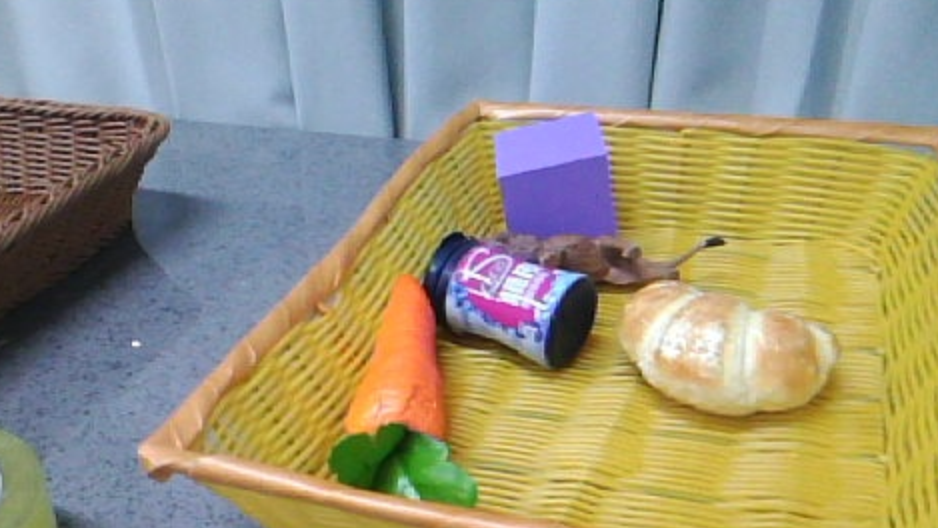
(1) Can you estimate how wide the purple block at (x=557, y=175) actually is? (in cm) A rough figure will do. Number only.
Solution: 6
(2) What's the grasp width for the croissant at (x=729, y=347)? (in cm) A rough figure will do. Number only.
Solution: 5
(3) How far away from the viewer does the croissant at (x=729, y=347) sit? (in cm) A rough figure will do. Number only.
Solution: 42
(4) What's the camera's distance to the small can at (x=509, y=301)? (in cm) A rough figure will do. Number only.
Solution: 47
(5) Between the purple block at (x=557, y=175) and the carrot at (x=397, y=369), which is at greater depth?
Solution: purple block
